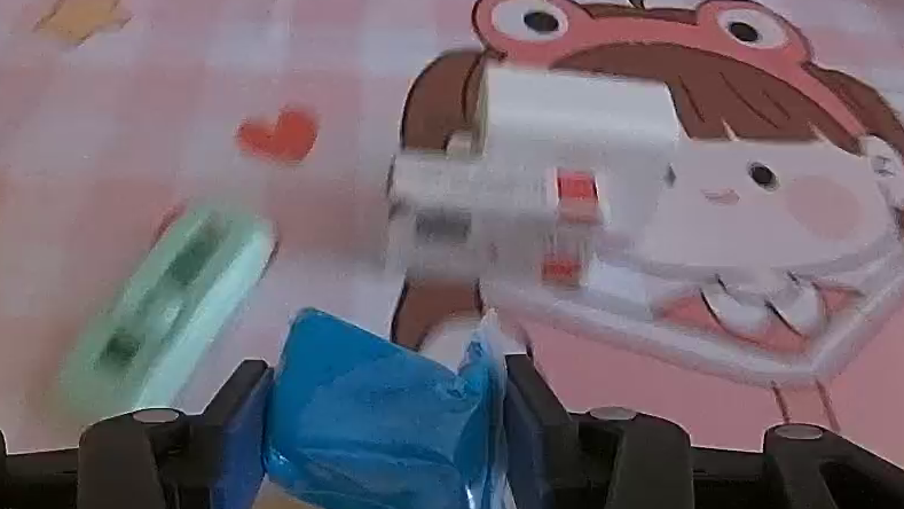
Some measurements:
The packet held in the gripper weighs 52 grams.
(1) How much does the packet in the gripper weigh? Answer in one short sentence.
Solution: The packet weighs 52 grams.
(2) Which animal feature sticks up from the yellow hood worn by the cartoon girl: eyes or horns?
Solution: Eyes, but the hood is pinkish-red.
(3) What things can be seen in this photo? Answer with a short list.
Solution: Gripper, blue packet, mint-green object, white objects, cartoon-print cloth.
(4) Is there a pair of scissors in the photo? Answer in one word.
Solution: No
(5) Please check if the object at (172, 310)'s width goes beyond 6 centimeters. (yes/no)
Solution: no
